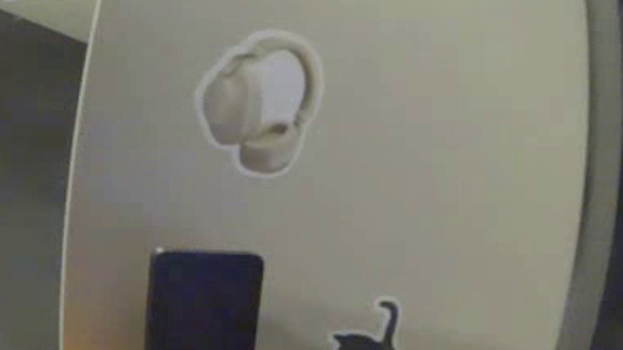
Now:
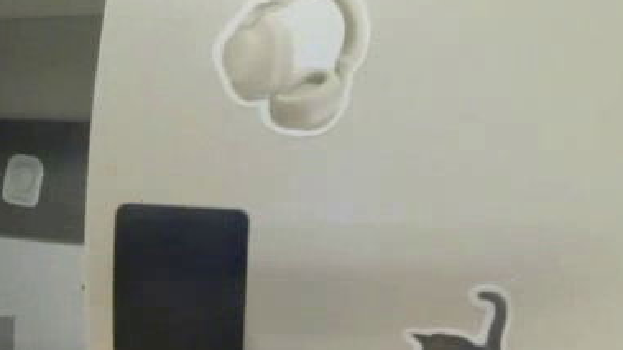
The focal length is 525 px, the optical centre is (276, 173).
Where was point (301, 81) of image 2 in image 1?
[267, 130]
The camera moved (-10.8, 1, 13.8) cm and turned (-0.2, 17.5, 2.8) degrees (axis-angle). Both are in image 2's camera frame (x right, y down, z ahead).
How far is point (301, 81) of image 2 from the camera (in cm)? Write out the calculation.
Same point in image 1: (267, 130)
Lens distortion: too large to triangulate
Depth ≈ 14.9 cm
